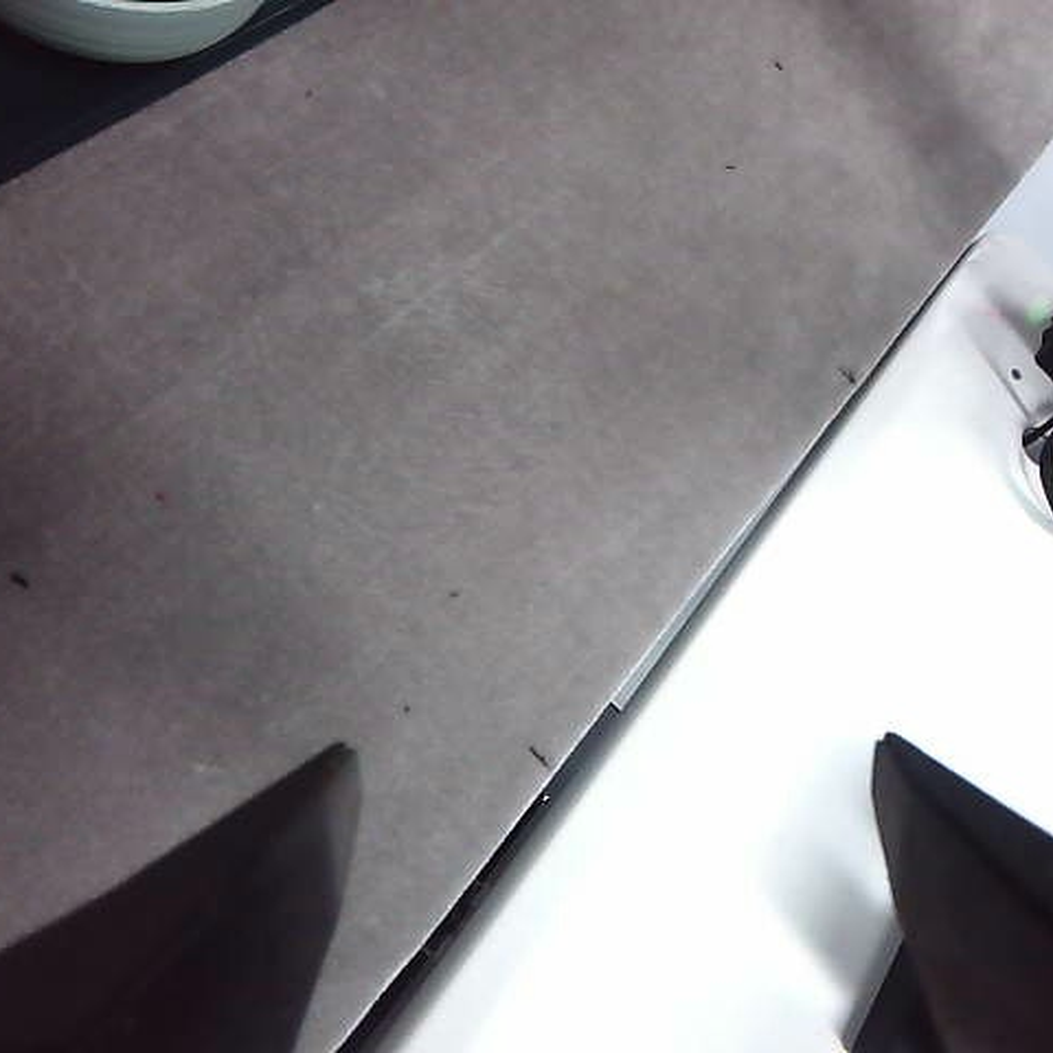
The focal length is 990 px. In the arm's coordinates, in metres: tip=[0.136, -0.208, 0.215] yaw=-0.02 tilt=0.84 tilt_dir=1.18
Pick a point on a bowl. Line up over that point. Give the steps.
Bowl: at (148, 34)
Spot straight below the gripper: (368, 881)
Error right in the picture ≈ -0.098 m
Error up in the picture ≈ 0.235 m
Picture right, in the arm's axes = (cos(yaw), sin(yaw)) = (cos(-0.02), sin(-0.02)) = (1.000, -0.020)
Picture up, in the arm's axes = (-sin(yaw), cos(yaw)) = (0.020, 1.000)
Move = error right · picture right + error up · picture up = -0.098 · (1.000, -0.020) + 0.235 · (0.020, 1.000) = (-0.093, 0.237) m
Target = tip + move = (0.136, -0.208) + (-0.093, 0.237) = (0.043, 0.029) m
Length of the move = √((-0.093)² + 0.237²) = 0.255 m
Already lined up (within 0.02 m)? 0.255 ≥ 0.02, so no
